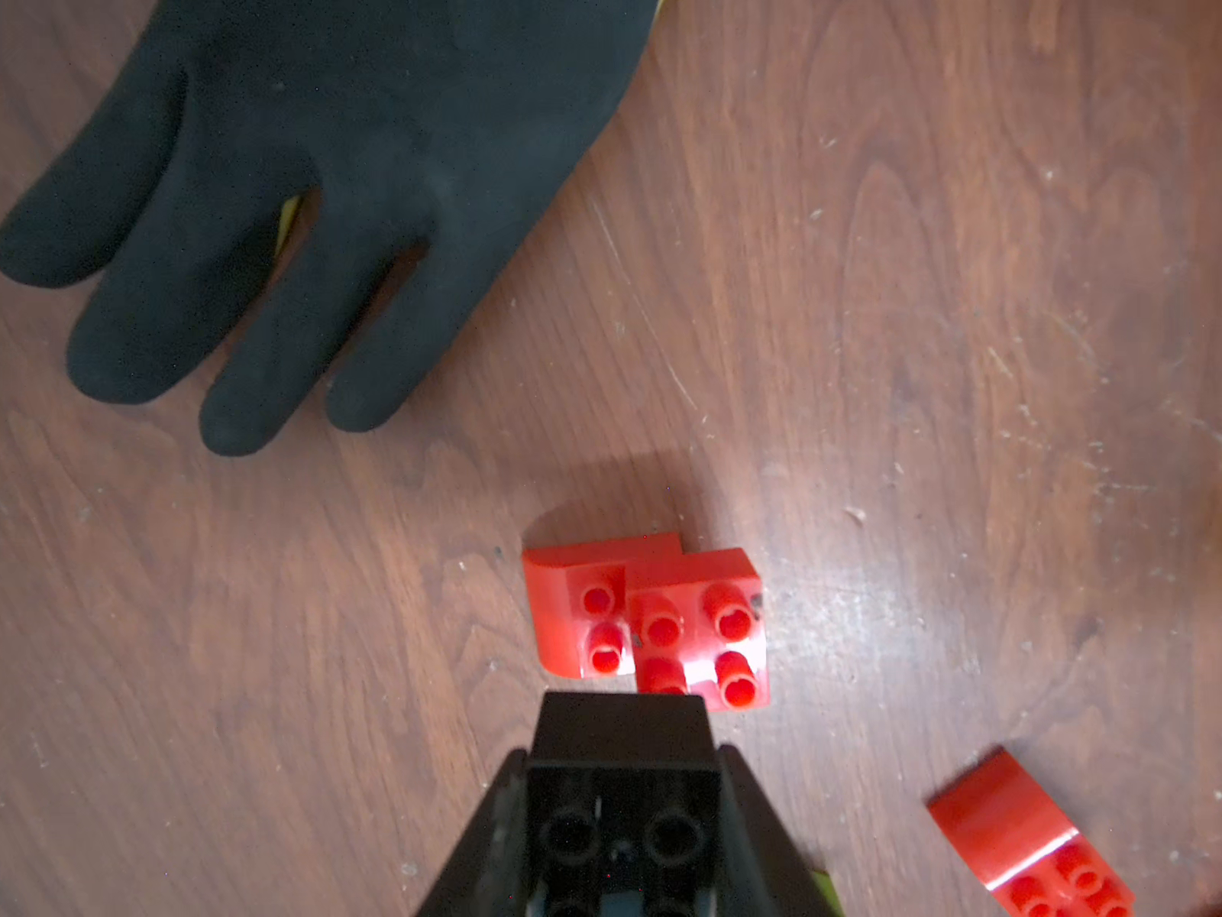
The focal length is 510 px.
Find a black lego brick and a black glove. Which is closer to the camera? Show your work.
Black lego brick: pixel (623, 801), depth ≈ 8.0 cm
Black glove: pixel (322, 176), depth ≈ 11.7 cm
Comparison: 8.0 < 11.7
Answer: black lego brick
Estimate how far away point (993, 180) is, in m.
0.137
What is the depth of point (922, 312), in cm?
14.4
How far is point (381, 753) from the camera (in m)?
0.175
